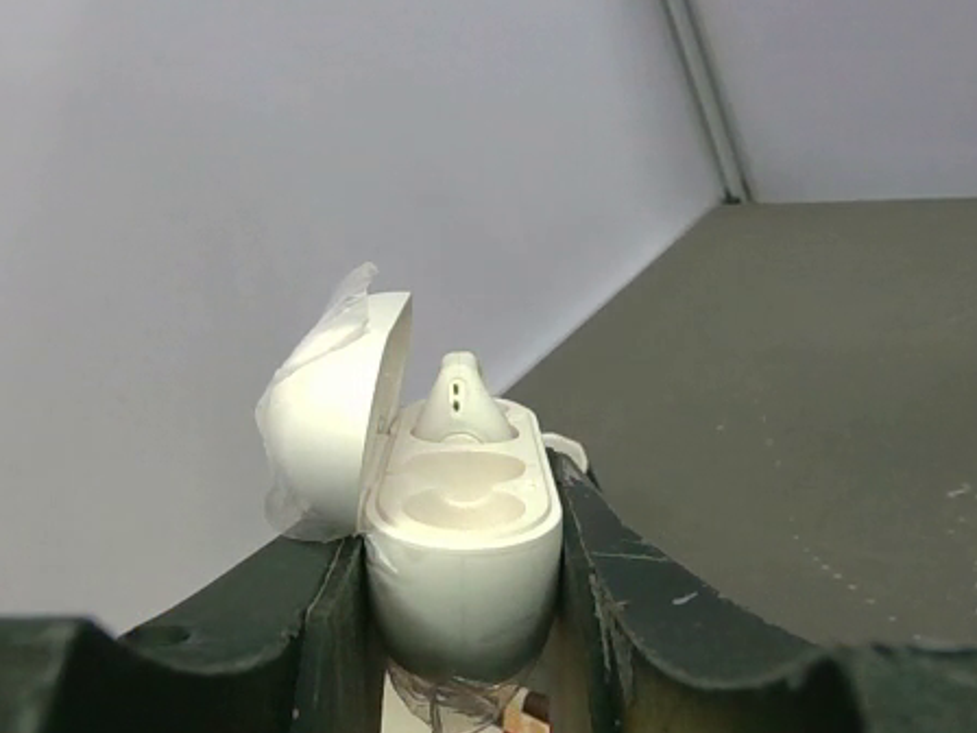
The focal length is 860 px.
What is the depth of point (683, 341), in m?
0.710
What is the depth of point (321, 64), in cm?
67.0
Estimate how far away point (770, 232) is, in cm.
80.8
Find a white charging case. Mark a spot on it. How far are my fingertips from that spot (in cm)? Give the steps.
Where the fingertips would meet: pixel (465, 475), depth ~ 14.9 cm
White charging case: pixel (456, 515), depth ~ 10.8 cm
Ahead = object depth - fingertip depth = 10.8 - 14.9 = -4.1 cm
Right of the fingertips ~ -0.1 cm
Down from the fingertips ~ 0.0 cm
Straight-line distance = sqrt(ahead**2 + right**2 + down**2) = sqrt((-4.1)**2 + (-0.1)**2 + 0.0**2) = 4.1 cm
